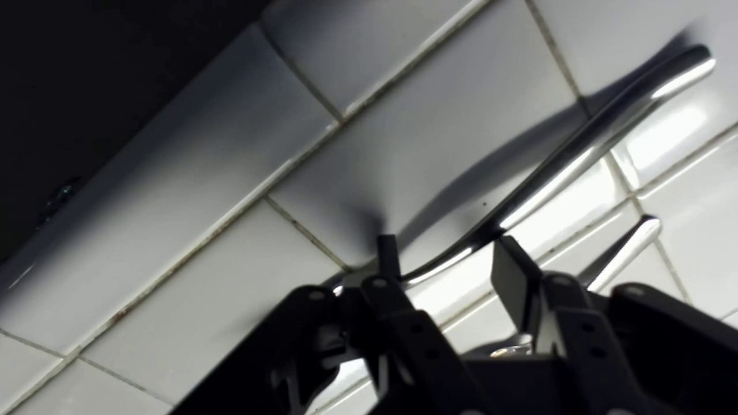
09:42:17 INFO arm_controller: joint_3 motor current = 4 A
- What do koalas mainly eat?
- Koalas mainly eat eucalyptus leaves.
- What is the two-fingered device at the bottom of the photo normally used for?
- Gripping and picking things up
- distance camera the spot at (646,81)
Use cm. No need to be exact.
- 15 centimetres.
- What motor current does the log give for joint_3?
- The log gives a motor current of 4 A for joint_3.
- How far off is the surface at (204,136) from whoever took this picture, in cm? No need to be exact.
- 14 centimetres.
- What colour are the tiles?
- The tiles are white.
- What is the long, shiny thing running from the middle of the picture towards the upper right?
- A metal utensil handle
